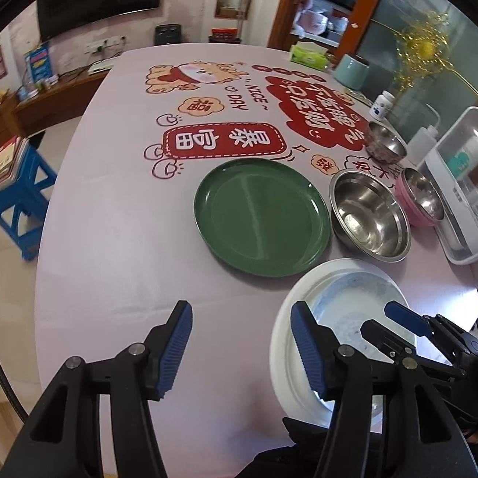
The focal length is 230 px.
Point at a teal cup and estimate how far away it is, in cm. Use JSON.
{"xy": [351, 72], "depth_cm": 53.8}
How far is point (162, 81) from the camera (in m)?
0.418
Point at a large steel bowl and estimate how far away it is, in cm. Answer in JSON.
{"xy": [369, 221], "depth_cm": 32.2}
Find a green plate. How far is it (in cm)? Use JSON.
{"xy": [261, 216], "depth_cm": 28.4}
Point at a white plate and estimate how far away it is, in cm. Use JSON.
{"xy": [345, 292], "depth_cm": 25.1}
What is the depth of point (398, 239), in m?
0.279
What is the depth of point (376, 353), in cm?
23.0
